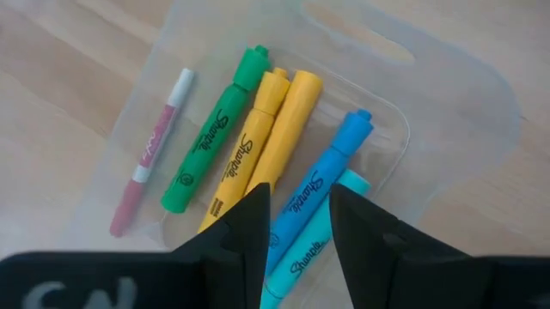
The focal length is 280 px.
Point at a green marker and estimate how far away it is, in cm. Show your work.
Location: (210, 136)
Opposite edges: (170, 212), (264, 47)
Span in the image = sqrt((264 - 170)**2 + (212 - 47)**2) = 190 px
Physical span ~ 13.0 cm
Distance = focal length * physical span / span in the image = 280 * 13.0 / 190 = 19.2 cm
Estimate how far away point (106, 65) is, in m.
0.223
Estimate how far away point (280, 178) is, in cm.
19.6
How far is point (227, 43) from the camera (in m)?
0.205
